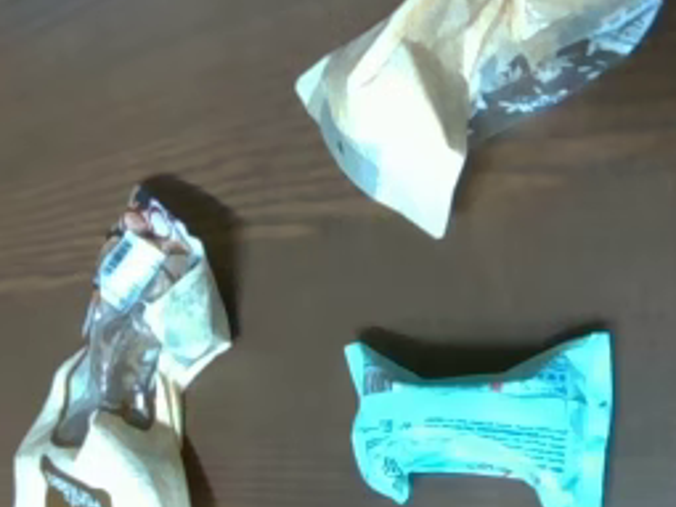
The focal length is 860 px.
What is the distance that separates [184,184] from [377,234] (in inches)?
5.29

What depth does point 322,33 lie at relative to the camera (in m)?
0.503

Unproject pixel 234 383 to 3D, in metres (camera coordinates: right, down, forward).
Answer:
(-0.059, 0.073, 0.484)

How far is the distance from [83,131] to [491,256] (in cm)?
29.4

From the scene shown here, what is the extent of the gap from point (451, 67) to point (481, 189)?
0.064m

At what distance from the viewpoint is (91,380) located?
19.17 inches

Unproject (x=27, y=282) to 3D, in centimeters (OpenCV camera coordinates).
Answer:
(-21.0, 2.0, 56.5)

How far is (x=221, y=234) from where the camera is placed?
1.661 feet

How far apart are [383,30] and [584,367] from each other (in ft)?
0.599

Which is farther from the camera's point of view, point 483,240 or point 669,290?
point 483,240

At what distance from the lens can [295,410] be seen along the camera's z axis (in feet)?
1.526

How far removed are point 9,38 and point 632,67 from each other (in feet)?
1.434

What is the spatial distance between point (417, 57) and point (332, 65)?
0.082m

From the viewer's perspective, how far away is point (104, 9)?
0.582 m

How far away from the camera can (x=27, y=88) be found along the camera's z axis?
23.64 inches

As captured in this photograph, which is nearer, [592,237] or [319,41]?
[592,237]

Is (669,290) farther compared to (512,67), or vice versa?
(512,67)

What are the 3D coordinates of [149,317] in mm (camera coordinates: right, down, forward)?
(-102, 34, 456)

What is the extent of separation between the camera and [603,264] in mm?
414

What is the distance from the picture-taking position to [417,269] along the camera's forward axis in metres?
0.451

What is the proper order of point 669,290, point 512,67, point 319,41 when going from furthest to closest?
point 319,41 > point 512,67 > point 669,290

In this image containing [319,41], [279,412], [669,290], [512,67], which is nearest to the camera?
[669,290]

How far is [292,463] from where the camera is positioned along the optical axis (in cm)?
46.0
